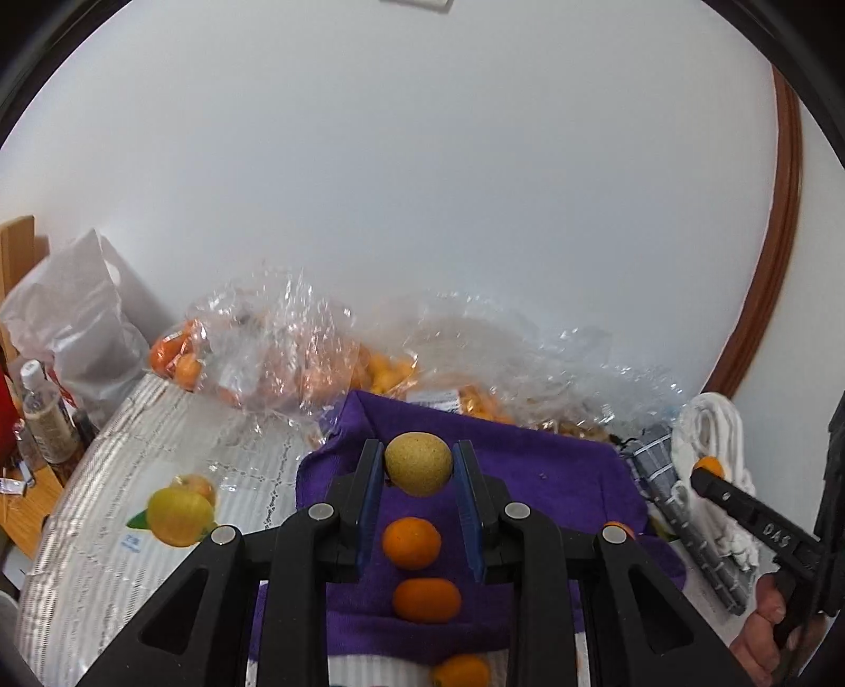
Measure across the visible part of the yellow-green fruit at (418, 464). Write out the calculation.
Actual size: about 2.5 cm
Opposite edges: (418, 432), (418, 497)
Size in the image = 497 - 432 = 65 px
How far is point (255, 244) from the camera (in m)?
0.339
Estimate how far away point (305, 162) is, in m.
0.297
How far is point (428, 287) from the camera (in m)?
0.364
